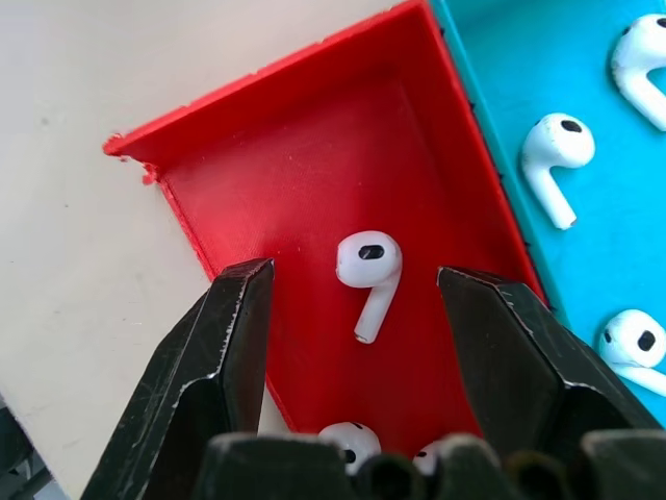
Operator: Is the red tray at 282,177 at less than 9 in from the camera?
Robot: yes
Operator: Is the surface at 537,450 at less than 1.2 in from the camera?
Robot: no
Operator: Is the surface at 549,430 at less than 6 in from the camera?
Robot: yes
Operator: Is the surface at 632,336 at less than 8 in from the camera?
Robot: yes
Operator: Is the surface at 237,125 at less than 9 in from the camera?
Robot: yes
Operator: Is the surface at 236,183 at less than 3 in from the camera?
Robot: no
